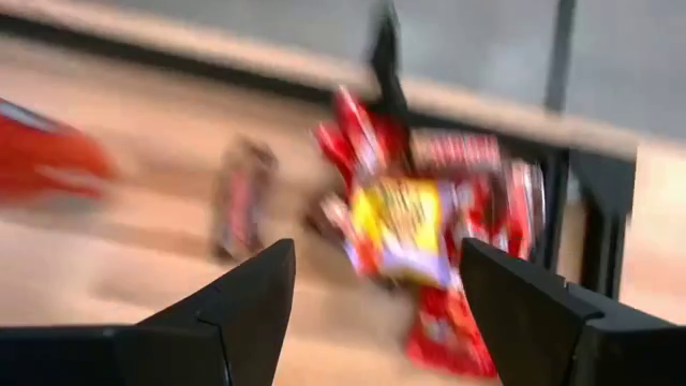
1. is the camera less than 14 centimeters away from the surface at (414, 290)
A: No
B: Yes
A
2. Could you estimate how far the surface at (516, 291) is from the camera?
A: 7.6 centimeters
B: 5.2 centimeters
A
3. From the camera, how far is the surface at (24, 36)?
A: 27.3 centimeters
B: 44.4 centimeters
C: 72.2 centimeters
A
